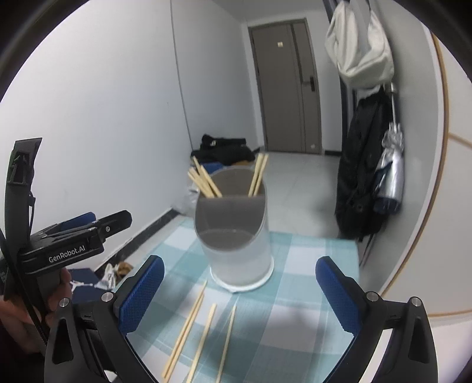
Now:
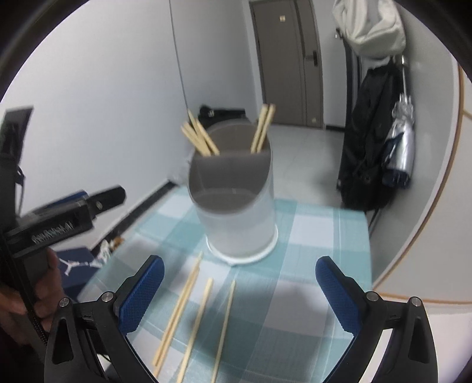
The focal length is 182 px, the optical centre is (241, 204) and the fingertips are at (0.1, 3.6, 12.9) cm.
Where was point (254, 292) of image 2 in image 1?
[252, 315]
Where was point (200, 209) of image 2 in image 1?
[205, 245]
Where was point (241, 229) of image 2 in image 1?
[241, 262]
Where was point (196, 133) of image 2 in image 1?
[200, 176]
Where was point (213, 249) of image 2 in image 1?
[216, 279]
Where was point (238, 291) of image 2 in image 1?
[238, 314]
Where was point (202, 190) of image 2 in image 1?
[207, 230]
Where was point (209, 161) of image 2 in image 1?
[212, 203]
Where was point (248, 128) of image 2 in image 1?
[246, 172]
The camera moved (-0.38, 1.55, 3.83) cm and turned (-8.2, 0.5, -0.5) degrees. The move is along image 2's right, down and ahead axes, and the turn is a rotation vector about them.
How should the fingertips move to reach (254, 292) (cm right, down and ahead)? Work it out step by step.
In image 1: (252, 315)
Lens distortion: too large to triangulate
Estimated depth ~ 22.2 cm
Right of the camera ~ 1.8 cm
Down from the camera ~ 11.7 cm
Offset = (right, down, depth) - fingertips = (1.8, 11.7, 22.2) - (0.1, 3.6, 12.9) = (1.7, 8.1, 9.3) cm
Would the fingertips close on that exact spot? no
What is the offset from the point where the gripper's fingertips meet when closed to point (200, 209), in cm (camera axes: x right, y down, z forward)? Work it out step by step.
In image 1: (205, 245)
Lens distortion: small
With the camera's turn undone = (205, 245) rotated by (8.2, -0.5, 0.5) degrees = (204, 218)
Shift in y = 218 - 209 = 9 px, too small to triangulate
Estimated depth ~ 20.9 cm
Right of the camera = (x - centre x) * depth / focal length = (200 - 241) * 20.9 / 182 = -4.7 cm
Down from the camera = (y - centre y) * depth / focal length = (209 - 204) * 20.9 / 182 = 0.6 cm
Offset = (right, down, depth) - fingertips = (-4.7, 0.6, 20.9) - (0.1, 3.6, 12.9) = (-4.8, -3.0, 8.0) cm
Would the fingertips close on that exact spot? no
